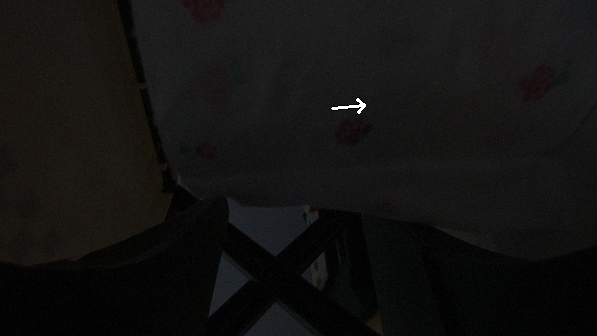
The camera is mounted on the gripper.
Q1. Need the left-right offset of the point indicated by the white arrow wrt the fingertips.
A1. Measured left/right from the fingertips, the point indicated by the white arrow sits 19 mm to the right.

